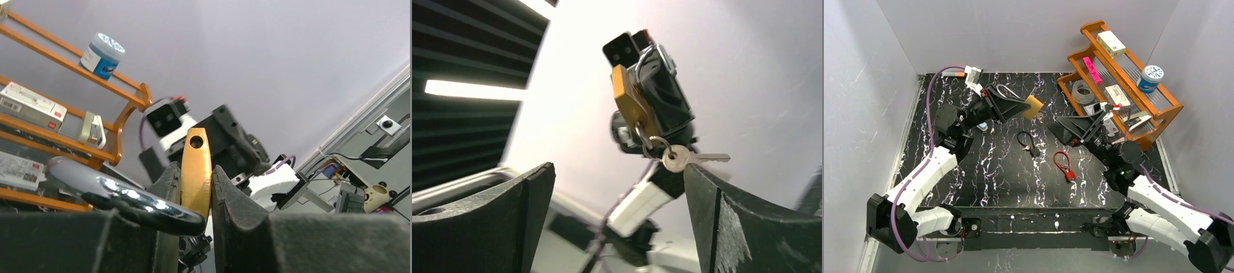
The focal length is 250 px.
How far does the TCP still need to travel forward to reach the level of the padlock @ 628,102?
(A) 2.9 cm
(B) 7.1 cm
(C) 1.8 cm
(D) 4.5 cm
D
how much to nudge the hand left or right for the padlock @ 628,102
Right 0.7 cm
